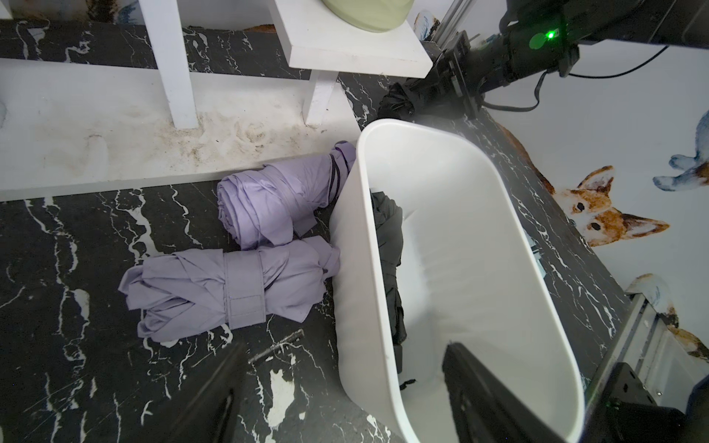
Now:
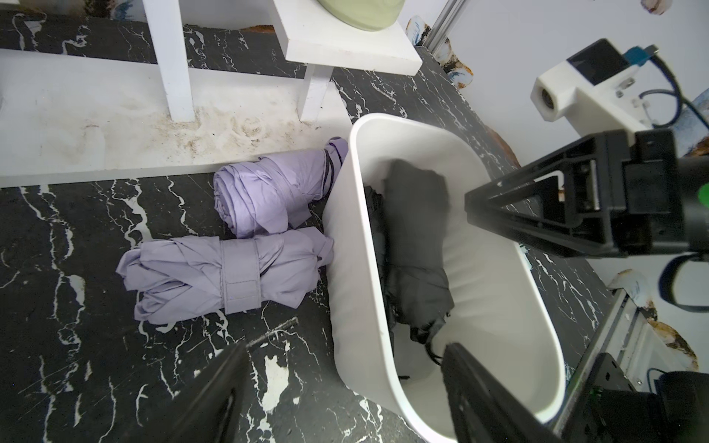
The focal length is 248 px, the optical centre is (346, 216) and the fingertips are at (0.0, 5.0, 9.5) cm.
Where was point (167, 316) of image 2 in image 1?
[171, 334]
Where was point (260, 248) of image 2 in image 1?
[264, 261]
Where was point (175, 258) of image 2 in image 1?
[178, 275]
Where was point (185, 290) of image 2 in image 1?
[188, 307]
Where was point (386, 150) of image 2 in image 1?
[395, 156]
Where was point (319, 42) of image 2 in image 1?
[324, 47]
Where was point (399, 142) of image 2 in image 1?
[409, 148]
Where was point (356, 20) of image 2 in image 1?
[362, 22]
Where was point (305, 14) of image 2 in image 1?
[310, 17]
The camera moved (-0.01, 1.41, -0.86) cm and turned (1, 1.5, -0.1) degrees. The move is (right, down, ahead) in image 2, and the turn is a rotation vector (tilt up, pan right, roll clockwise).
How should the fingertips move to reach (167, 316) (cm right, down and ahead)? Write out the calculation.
In image 1: (171, 334)
Lens distortion: small
Without the rotation = (171, 334) rotated by (-1, -1.5, 0.1) degrees = (159, 341)
Parallax in y = 341 − 316 = 25 px
Pixels from centre = 341 − 216 = 125 px
Depth = (focal length × move down − pixels from centre × move ahead) / parallax = (248 × 1.41 − 125 × (-0.86)) / 25 = (349.68 − (-107.5)) / 25 = 457.18 / 25 = 18.3 cm
Right of the camera ≈ -13.2 cm
Down from the camera ≈ 7.0 cm
From the fingertips = (right, down, depth) − fingertips = (-13.2, 7.0, 18.3) − (0.0, 5.0, 9.5) = (-13.2, 2.0, 8.8) cm
Between the fingers? no
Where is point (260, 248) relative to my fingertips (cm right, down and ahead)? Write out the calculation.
In image 1: (264, 261)
Lens distortion: small
Without the rotation = (264, 261) rotated by (-1, -1.5, 0.1) degrees = (256, 266)
Parallax in y = 266 − 248 = 18 px
Pixels from centre = 266 − 216 = 50 px
Depth = (focal length × move down − pixels from centre × move ahead) / parallax = (248 × 1.41 − 50 × (-0.86)) / 18 = (349.68 − (-43)) / 18 = 392.68 / 18 = 21.8 cm
Right of the camera = (x − centre x) × depth / focal length = (260 − 346) × 21.8 / 248 = -7.6 cm
Down from the camera = (y − centre y) × depth / focal length = (248 − 216) × 21.8 / 248 = 2.8 cm
From the fingertips = (right, down, depth) − fingertips = (-7.6, 2.8, 21.8) − (0.0, 5.0, 9.5) = (-7.6, -2.2, 12.3) cm
Between the fingers? no
